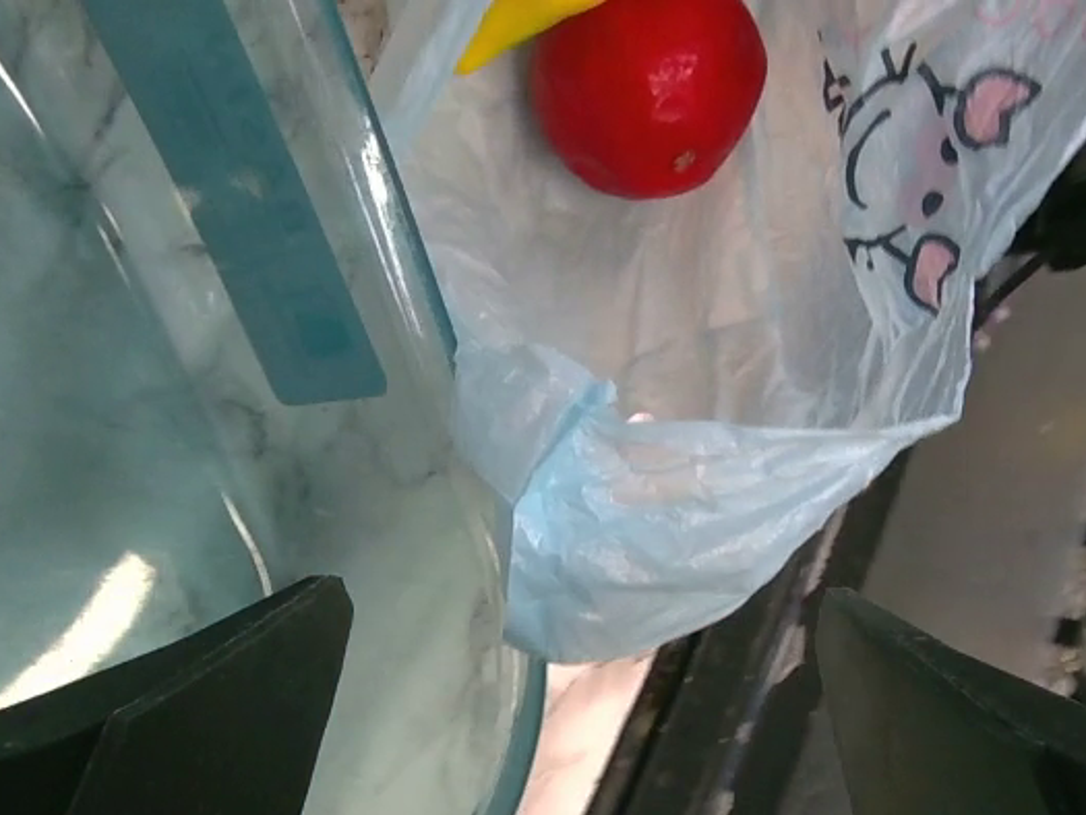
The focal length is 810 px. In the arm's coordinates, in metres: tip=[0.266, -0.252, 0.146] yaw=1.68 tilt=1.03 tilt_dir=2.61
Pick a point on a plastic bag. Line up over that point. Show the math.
Plastic bag: pixel (654, 319)
Where the gripper would land: (550, 602)
Offset right in the picture: about 0.152 m
Offset up in the picture: about 0.073 m
Picture right, in the arm's axes = (cos(yaw), sin(yaw)) = (cos(1.68), sin(1.68)) = (-0.109, 0.994)
Picture up, in the arm's axes = (-sin(yaw), cos(yaw)) = (-0.994, -0.109)
Move = offset right * picture right + offset up * picture up = 0.152 * (-0.109, 0.994) + 0.073 * (-0.994, -0.109) = (-0.089, 0.143) m
New position = tip + move = (0.266, -0.252) + (-0.089, 0.143) = (0.177, -0.109) m
Distance to move = sqrt((-0.089)^2 + 0.143^2) = 0.168 m
Lined up before the move (within 0.02 m)? 0.168 >= 0.02, so no
